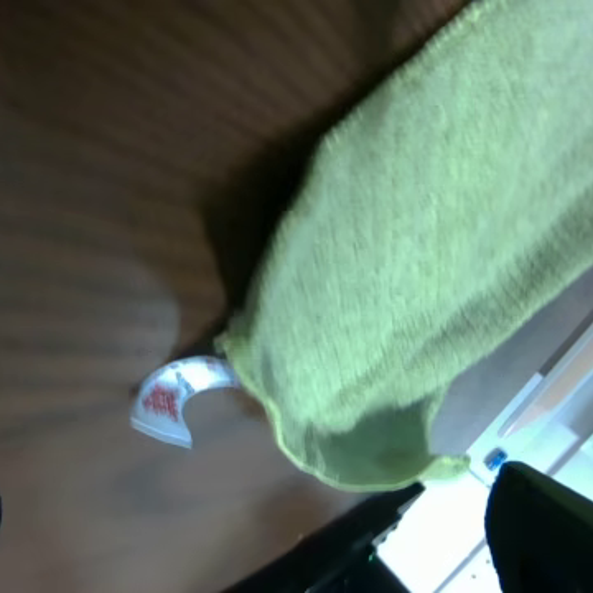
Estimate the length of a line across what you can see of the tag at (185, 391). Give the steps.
Actual size: about 2.8 cm
Endpoints: (150, 436), (211, 358)
Apparent size = sqrt((211 - 150)^2 + (436 - 358)^2) = 99 px
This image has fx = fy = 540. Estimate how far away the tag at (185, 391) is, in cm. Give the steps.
Distance = focal length * actual size / apparent size = 540 * 2.8 / 99 = 15.3 cm
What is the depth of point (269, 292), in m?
0.145
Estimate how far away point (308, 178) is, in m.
0.126
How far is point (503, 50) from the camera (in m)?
0.148
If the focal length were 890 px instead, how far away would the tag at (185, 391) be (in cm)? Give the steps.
Distance = focal length * actual size / apparent size = 890 * 2.8 / 99 = 25.2 cm
